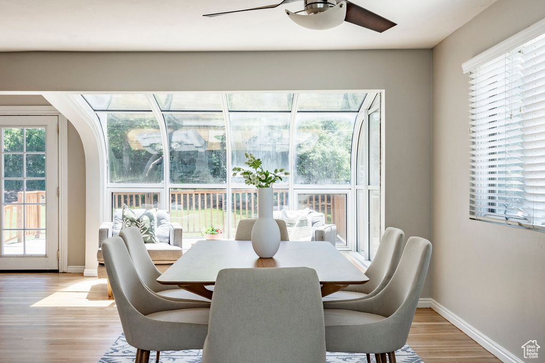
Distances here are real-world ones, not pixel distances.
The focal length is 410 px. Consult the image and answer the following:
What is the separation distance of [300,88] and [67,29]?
2.03 m

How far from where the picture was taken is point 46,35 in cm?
341

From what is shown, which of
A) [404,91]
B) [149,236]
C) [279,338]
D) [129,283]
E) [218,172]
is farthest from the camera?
[218,172]

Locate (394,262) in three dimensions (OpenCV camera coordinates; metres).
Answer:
(0.71, 0.47, 2.37)

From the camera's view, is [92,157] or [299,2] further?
[92,157]

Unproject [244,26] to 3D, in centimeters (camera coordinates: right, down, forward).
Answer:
(-22, -122, 321)

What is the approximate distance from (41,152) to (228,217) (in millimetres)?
2624

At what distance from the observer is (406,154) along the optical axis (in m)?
3.85

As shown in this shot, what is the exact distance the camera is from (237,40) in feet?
11.7

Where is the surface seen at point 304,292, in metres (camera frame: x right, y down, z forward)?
(0.11, 0.39, 1.43)

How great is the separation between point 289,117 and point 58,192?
10.7ft

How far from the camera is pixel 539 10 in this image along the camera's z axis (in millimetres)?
2340

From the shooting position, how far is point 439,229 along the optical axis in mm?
3693

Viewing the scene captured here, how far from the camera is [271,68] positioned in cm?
387

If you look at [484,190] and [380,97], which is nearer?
[484,190]

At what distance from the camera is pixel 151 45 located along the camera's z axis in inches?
145

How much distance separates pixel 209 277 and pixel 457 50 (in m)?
2.79

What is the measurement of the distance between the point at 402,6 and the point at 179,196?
152 inches

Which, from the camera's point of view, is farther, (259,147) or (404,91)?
(259,147)

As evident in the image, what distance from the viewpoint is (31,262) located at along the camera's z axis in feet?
17.8

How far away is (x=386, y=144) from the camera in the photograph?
151 inches

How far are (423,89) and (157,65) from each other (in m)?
2.54

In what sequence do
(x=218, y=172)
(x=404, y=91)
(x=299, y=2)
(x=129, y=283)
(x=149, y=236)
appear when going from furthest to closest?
(x=218, y=172) → (x=149, y=236) → (x=404, y=91) → (x=299, y=2) → (x=129, y=283)
